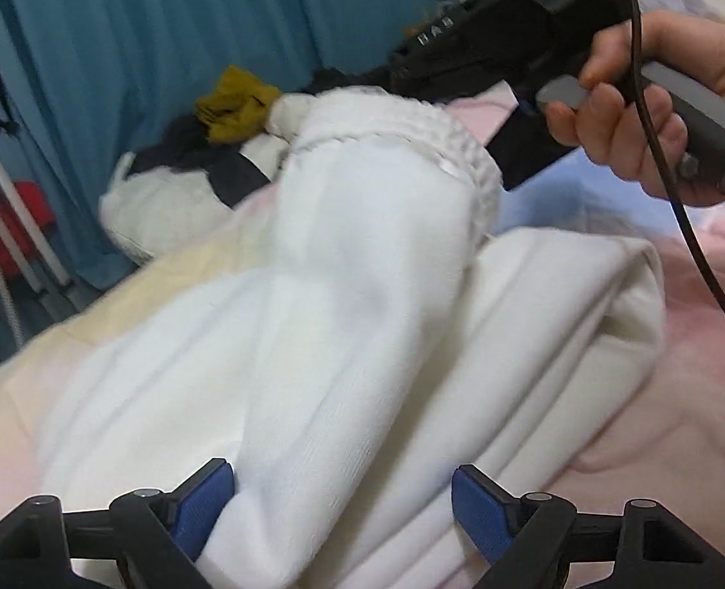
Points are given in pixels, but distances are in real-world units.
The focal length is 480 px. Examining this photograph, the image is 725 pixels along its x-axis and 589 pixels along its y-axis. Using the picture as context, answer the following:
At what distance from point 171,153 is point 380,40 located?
94.8 centimetres

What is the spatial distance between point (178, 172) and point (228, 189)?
24.1 centimetres

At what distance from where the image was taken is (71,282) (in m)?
1.243

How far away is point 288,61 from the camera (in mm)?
1583

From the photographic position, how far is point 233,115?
119.9 cm

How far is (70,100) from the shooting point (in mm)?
1274

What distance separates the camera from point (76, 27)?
1.194 meters

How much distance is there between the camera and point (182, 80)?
143.6 centimetres

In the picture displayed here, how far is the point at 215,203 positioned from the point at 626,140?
994mm

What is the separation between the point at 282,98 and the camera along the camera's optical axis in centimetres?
117.0

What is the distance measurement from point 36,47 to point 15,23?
0.448ft

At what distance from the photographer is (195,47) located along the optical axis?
1417mm

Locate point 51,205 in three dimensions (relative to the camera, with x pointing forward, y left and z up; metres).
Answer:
(1.352, 1.018, 0.330)

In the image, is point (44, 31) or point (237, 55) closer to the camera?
point (44, 31)

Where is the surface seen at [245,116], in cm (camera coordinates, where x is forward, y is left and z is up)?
(117.1, 29.4, 46.7)

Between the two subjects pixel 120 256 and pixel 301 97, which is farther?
pixel 120 256

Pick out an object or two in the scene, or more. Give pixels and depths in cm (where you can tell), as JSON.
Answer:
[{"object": "blue curtain", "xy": [114, 7], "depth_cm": 123.2}, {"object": "white sweater", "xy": [340, 322]}]
